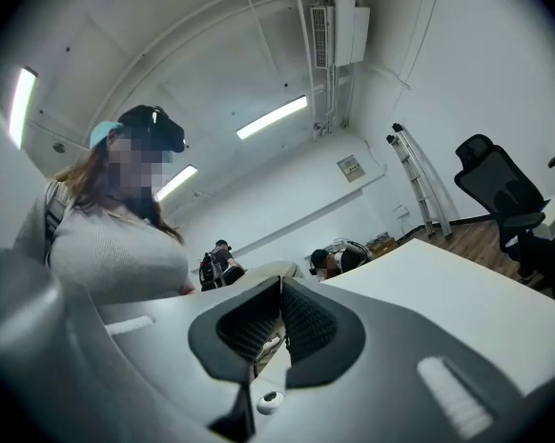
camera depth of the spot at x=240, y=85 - 1.53 metres
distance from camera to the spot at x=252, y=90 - 1.65 metres
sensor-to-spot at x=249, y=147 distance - 2.68 metres
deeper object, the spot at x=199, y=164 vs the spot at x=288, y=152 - the spot at x=288, y=152
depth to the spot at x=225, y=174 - 3.10 metres
